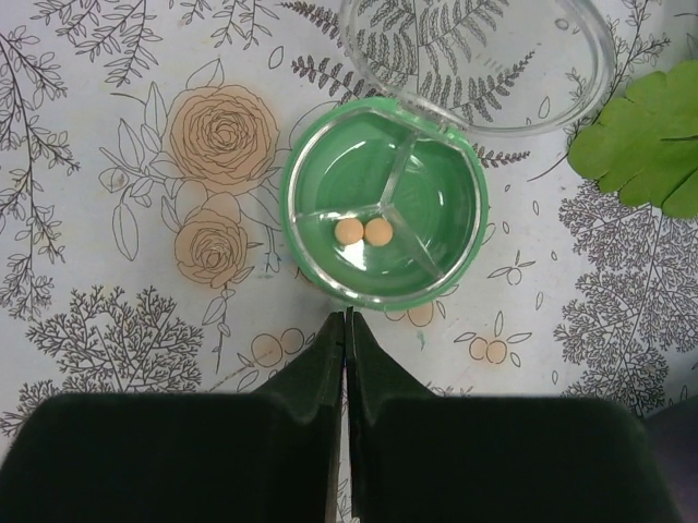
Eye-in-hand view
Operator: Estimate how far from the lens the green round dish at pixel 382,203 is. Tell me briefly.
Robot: Depth: 15.6 cm.
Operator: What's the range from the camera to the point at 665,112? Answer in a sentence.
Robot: I'd estimate 16.7 cm.
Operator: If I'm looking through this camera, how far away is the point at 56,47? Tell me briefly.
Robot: 14.7 cm.
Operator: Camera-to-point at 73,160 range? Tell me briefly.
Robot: Roughly 14.9 cm.
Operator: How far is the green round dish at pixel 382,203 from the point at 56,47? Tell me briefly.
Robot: Estimated: 12.6 cm.
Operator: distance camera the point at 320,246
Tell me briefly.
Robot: Roughly 14.8 cm.
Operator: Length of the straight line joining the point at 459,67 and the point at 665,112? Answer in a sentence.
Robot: I get 8.3 cm.
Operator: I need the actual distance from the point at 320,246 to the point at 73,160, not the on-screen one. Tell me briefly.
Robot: Estimated: 9.2 cm.
